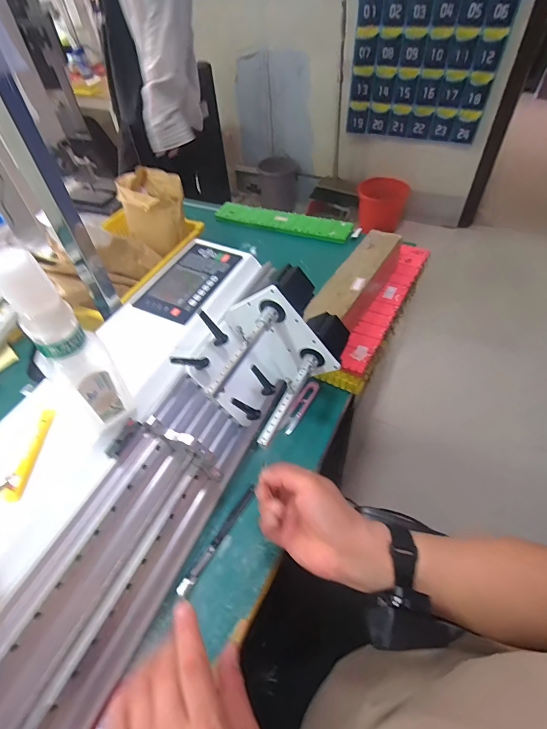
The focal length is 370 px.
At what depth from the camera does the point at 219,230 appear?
920mm

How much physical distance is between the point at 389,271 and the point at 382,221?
154.2cm

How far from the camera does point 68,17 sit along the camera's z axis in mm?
1932

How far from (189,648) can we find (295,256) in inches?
28.27

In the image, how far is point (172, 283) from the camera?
0.562 metres

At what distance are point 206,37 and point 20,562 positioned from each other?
2.467m

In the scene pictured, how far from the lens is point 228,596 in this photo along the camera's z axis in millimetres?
426

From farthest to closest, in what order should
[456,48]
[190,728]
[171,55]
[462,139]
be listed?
[462,139], [456,48], [171,55], [190,728]

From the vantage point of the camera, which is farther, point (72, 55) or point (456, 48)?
point (72, 55)

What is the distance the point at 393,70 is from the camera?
1.697 meters

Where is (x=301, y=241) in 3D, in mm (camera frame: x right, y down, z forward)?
(65, -282, 851)

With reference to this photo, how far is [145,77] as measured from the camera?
1119mm

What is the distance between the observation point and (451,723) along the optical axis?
0.248m

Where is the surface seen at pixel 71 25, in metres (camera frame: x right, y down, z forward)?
(-1.069, -1.793, 1.959)

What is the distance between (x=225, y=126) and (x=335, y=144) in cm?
71.7

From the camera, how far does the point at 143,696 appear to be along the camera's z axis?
277 millimetres

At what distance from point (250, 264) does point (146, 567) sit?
0.444m

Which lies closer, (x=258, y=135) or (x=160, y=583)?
(x=160, y=583)

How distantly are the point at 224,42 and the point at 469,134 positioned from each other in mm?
1324

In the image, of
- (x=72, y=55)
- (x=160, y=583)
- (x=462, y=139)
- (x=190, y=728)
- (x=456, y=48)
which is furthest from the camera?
(x=72, y=55)

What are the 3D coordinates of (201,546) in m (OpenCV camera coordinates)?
(-0.089, 0.224, 0.455)

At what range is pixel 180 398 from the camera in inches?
18.25

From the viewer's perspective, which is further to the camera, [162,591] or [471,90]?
[471,90]
